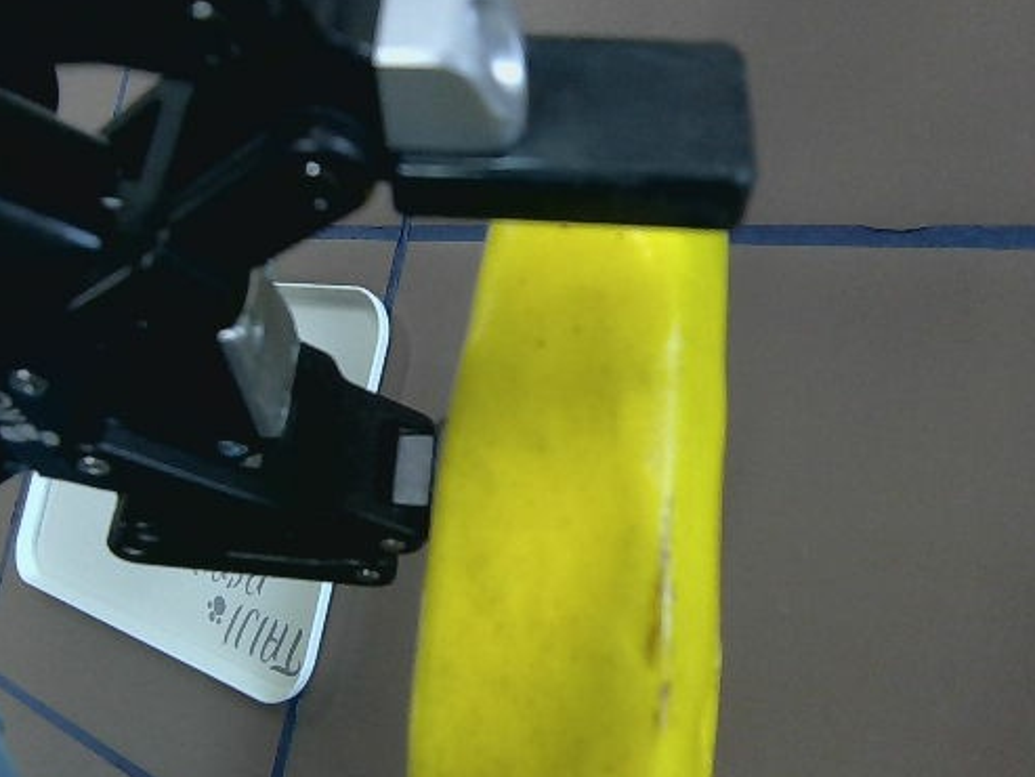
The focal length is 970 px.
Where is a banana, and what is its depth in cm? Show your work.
Pixel: (565, 666)
Endpoints: (427, 573), (717, 585)
Apparent size = √((717 - 427)² + (585 - 573)²) = 290 px
Actual size ≈ 4.2 cm
Distance from the camera = focal length · actual size / apparent size = 970 · 4.2 / 290 = 14.0 cm
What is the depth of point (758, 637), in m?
0.430
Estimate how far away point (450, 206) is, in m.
0.123
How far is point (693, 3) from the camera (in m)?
0.515
